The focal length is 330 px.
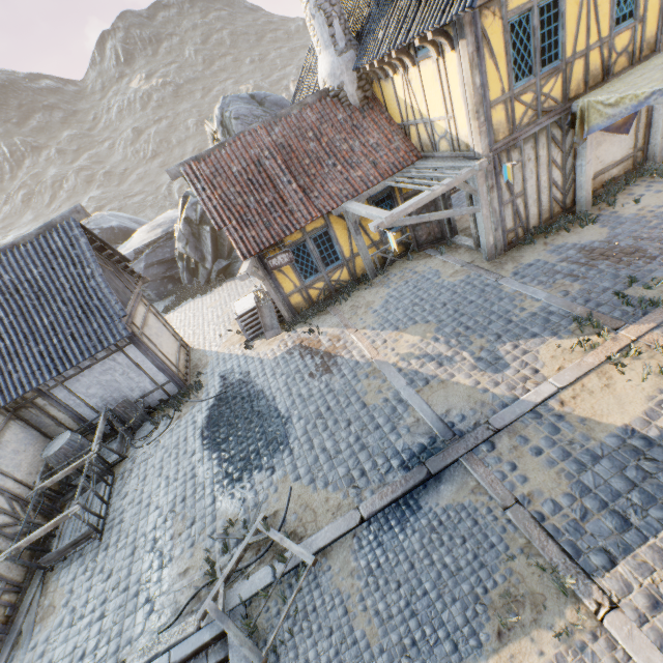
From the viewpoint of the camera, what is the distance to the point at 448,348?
316 inches

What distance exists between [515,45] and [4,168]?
309ft

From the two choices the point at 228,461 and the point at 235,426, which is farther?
the point at 235,426

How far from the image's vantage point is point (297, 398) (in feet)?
29.1

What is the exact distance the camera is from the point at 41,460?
32.0ft

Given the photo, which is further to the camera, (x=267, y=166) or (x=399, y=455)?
(x=267, y=166)

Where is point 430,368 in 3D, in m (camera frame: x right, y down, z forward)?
(2.33, 0.86, 7.80)

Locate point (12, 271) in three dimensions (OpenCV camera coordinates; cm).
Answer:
(-886, -166, 922)

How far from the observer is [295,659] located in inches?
187

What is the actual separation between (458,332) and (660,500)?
465cm

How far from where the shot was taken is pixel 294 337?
36.9ft

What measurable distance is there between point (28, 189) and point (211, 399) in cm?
7666

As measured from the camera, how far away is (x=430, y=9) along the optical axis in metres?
7.09

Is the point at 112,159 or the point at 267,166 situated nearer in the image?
the point at 267,166

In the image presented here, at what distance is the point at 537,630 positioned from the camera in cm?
403

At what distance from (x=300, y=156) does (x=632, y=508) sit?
448 inches

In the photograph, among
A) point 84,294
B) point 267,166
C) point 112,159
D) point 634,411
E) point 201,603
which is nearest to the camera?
point 634,411

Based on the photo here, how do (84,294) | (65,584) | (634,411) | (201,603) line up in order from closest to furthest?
(634,411) < (201,603) < (65,584) < (84,294)

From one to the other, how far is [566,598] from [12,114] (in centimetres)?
11019

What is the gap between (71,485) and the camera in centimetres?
952

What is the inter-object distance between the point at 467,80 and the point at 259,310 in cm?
901

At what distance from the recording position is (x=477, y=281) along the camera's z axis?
9547 mm

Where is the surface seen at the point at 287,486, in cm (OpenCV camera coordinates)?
(-92, 324, 694)
